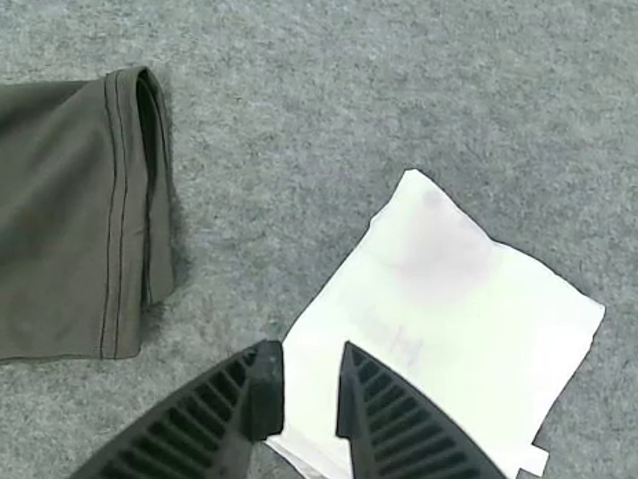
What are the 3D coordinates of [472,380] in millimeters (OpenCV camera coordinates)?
(85, 78, 339)

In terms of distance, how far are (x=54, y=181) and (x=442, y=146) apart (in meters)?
0.226

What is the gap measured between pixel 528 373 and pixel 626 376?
8.2cm

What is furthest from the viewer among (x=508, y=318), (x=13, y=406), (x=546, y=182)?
(x=546, y=182)

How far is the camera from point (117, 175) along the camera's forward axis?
1.079ft

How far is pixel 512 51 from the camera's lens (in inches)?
16.44

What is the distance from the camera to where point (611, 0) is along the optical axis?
445 mm

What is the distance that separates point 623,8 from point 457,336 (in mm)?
278

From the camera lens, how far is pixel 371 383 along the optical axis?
0.118m

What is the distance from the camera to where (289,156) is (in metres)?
0.368

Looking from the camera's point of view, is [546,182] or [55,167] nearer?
[55,167]

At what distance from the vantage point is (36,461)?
0.302 meters

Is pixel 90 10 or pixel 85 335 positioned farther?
pixel 90 10

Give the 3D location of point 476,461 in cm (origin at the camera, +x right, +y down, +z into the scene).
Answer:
(2.4, 3.4, 9.4)

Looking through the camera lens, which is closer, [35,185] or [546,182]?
[35,185]

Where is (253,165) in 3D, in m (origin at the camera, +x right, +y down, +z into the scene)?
(-0.038, -0.043, 0.362)

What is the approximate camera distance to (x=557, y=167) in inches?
15.85

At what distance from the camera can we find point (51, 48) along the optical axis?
0.355 m

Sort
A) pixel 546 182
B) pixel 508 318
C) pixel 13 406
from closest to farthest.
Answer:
pixel 13 406, pixel 508 318, pixel 546 182

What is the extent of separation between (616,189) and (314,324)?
0.746 feet

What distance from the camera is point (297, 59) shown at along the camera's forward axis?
0.384 m

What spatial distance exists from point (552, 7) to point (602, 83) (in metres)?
0.063

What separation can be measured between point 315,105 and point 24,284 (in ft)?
0.626
